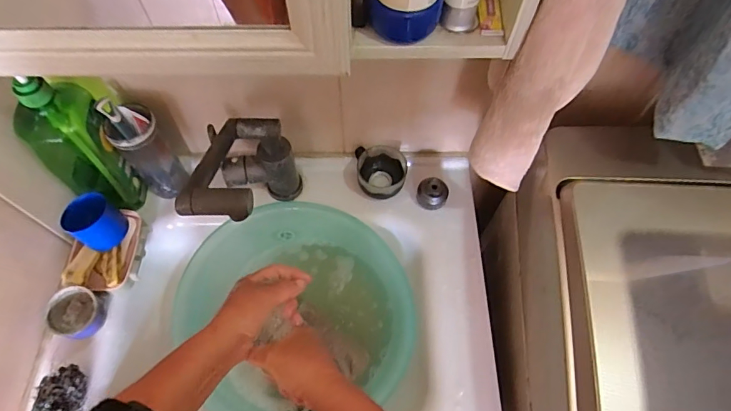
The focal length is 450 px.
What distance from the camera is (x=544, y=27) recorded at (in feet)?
1.298

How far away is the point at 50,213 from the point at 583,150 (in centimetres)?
75.1

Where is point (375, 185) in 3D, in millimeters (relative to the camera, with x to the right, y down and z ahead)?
(16, -33, 734)

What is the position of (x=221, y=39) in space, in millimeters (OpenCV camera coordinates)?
(-126, -146, 397)

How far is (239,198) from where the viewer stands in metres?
0.445

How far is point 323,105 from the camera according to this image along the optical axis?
0.650 m

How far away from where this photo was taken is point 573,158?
2.176 ft

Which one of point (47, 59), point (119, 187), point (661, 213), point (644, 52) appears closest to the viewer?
point (47, 59)

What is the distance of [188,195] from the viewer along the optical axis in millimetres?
434

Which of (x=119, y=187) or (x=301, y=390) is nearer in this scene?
(x=301, y=390)

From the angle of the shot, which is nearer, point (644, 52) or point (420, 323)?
point (644, 52)

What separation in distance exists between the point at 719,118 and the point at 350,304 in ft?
1.653

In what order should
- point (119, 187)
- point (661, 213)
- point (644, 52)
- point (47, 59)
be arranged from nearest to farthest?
1. point (47, 59)
2. point (644, 52)
3. point (661, 213)
4. point (119, 187)

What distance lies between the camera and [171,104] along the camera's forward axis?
64.3 cm

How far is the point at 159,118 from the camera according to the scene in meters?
0.672

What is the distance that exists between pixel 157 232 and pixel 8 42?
35.8 centimetres

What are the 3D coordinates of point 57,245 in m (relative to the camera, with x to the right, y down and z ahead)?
(-0.428, 0.056, 0.625)

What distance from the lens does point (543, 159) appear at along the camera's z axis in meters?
0.697

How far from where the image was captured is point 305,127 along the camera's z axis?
0.694 metres

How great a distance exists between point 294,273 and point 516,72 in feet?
1.105

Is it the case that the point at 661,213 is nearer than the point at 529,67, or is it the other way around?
the point at 529,67

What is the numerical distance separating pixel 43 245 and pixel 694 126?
2.573 ft

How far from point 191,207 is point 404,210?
0.378m
